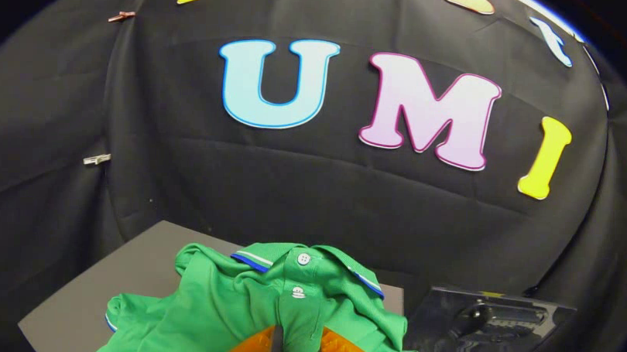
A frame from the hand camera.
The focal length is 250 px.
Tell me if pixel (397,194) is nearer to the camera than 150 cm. yes
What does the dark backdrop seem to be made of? It seems to be made of black fabric.
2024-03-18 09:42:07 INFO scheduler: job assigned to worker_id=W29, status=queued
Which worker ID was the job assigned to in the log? W29
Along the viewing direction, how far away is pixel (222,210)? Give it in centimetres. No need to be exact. About 84 cm.
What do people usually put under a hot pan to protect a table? A trivet or heat-proof mat
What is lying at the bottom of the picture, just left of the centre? It is a green polo shirt with a buttoned collar.
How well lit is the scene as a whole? Bright enough to see clearly
